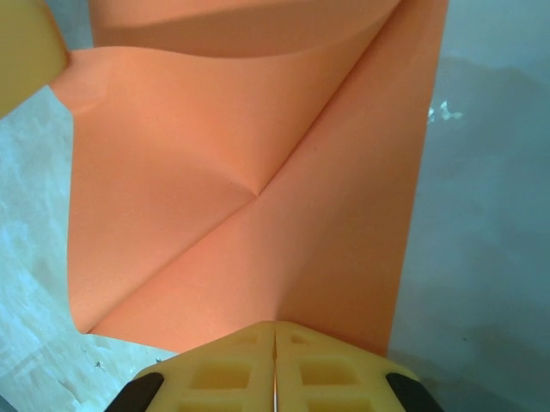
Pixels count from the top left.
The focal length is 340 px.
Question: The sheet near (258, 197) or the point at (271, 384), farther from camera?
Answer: The sheet near (258, 197) is deeper.

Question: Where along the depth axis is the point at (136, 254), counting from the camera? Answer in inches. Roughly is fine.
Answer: The depth is 4 in.

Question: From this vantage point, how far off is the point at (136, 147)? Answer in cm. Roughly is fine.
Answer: Looks like 10 cm.

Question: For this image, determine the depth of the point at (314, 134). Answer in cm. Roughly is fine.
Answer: I'd say 7 cm.

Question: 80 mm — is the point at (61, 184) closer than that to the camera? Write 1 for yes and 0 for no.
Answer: 0

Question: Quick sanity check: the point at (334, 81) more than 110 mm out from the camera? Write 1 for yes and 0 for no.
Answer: 0

